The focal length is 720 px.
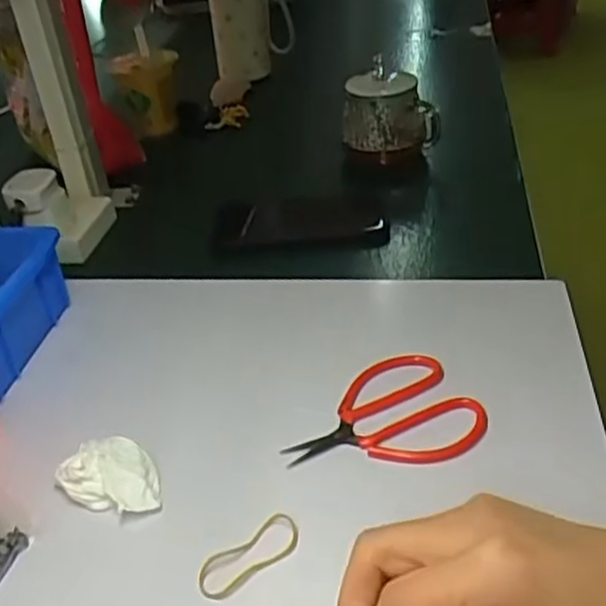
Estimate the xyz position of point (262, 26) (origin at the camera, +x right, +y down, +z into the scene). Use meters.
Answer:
(-0.059, -0.400, 1.029)

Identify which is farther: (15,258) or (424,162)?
(424,162)

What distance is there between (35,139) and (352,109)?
0.38 m

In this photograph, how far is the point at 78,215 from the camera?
2.345 ft

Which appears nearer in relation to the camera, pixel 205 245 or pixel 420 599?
pixel 420 599

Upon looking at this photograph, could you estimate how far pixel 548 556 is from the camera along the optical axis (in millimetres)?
270

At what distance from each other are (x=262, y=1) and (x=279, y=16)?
0.03 metres

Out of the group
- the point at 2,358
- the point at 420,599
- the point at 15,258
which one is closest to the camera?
the point at 420,599

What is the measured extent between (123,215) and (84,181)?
2.20 inches

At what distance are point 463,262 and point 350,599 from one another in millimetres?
626

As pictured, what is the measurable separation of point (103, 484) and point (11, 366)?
0.14 metres

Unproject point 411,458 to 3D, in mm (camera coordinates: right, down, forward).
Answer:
(60, 86, 404)

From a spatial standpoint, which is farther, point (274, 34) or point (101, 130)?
point (274, 34)

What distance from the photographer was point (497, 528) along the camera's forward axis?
285 millimetres

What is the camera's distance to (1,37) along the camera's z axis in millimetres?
789

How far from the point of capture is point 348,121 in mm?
751

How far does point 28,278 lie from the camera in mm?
504

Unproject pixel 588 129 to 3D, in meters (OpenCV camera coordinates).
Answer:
(0.244, -0.148, 0.615)

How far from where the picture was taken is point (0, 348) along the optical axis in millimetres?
472

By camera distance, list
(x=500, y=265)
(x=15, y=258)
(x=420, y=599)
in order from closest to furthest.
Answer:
(x=420, y=599) → (x=15, y=258) → (x=500, y=265)

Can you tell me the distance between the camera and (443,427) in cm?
42.2

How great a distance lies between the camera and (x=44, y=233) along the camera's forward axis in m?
0.53

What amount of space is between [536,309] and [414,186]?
284 millimetres
